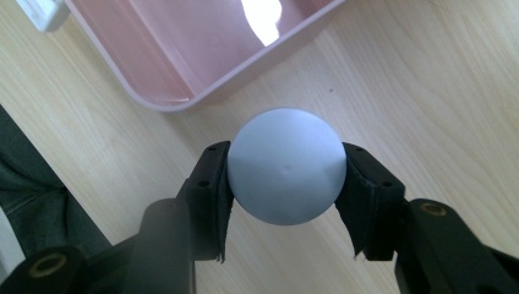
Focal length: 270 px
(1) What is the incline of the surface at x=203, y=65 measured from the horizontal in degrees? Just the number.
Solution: 1
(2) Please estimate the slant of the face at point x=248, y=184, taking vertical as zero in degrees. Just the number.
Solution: 70
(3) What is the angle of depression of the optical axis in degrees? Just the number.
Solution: 82
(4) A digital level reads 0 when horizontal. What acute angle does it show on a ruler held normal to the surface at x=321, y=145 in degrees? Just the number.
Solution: 70
